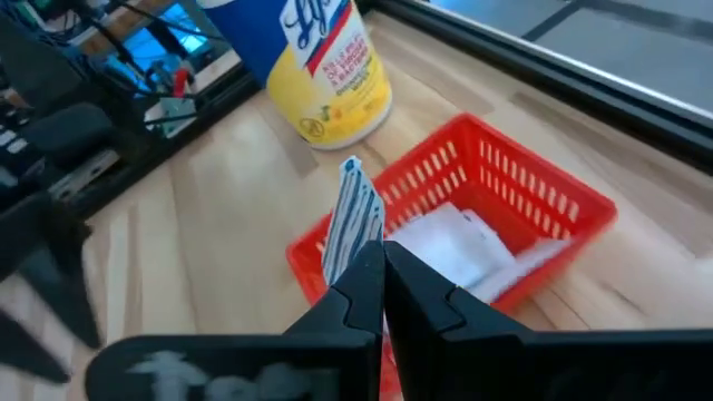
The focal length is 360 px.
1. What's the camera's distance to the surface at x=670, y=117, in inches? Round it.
Depth: 9 inches.
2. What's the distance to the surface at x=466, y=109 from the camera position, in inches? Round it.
I'd say 13 inches.
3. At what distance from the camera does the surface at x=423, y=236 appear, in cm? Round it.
Somewhere near 25 centimeters.
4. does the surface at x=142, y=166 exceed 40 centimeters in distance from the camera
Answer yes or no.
Yes
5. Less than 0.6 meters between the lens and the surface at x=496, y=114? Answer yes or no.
Yes
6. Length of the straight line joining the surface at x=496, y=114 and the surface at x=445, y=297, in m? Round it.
It comes to 0.27 meters.
